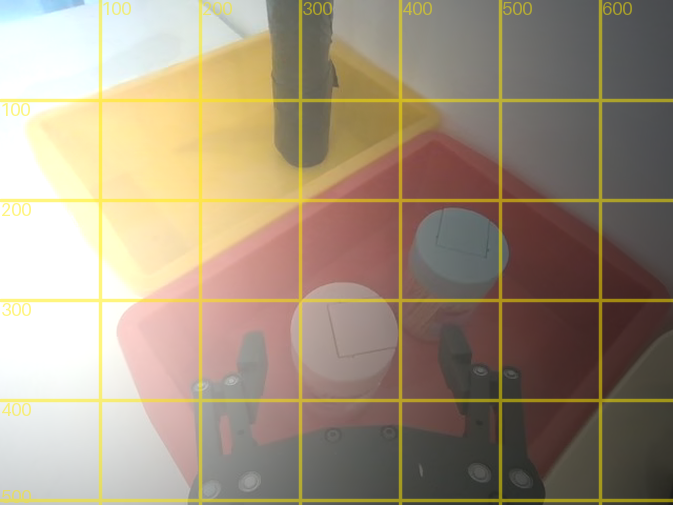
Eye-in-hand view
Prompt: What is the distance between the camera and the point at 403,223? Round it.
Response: 13 inches

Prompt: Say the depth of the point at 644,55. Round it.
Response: 8 inches

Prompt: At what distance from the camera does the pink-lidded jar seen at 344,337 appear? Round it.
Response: 7 inches

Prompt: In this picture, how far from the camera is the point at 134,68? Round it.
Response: 17 inches

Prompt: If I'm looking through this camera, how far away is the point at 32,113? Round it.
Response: 15 inches

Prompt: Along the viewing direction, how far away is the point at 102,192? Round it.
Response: 13 inches

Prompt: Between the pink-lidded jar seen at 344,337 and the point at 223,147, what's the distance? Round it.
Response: 9 inches

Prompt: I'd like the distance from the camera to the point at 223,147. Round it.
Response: 14 inches

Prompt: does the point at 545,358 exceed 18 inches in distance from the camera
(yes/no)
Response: no

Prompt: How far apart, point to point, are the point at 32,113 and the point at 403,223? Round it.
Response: 14 inches

